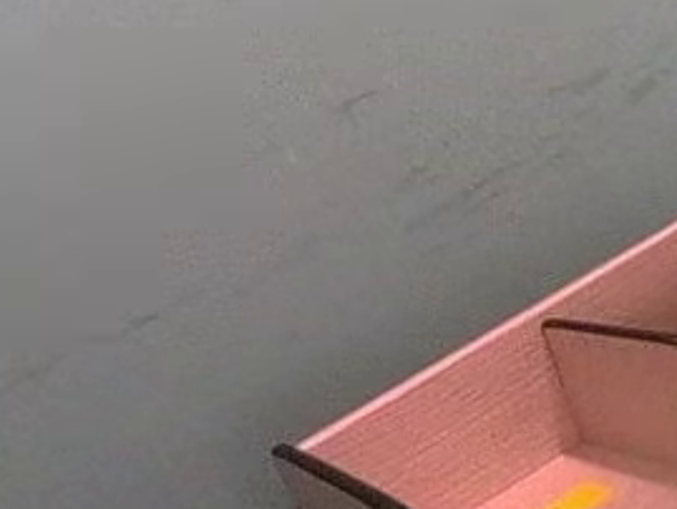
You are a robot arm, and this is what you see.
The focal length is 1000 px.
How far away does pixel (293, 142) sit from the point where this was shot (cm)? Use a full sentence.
Relative to the camera, pixel (293, 142) sits at a depth of 39.9 centimetres.

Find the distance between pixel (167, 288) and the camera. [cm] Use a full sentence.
In camera coordinates, pixel (167, 288) has a depth of 38.5 centimetres.

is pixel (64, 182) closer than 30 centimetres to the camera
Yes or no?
No.

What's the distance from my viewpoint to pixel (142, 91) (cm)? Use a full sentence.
Relative to the camera, pixel (142, 91) sits at a depth of 37.0 centimetres.

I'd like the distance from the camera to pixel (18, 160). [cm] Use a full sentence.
From where the picture was taken, pixel (18, 160) is about 35.4 centimetres away.

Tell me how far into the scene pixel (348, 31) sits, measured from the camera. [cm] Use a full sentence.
By my estimate, pixel (348, 31) is 40.2 centimetres from the camera.

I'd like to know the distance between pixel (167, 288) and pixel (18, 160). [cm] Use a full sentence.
A string stretched from pixel (167, 288) to pixel (18, 160) would measure 7.5 centimetres.

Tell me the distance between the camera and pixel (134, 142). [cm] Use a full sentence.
The distance between the lens and pixel (134, 142) is 37.1 centimetres.

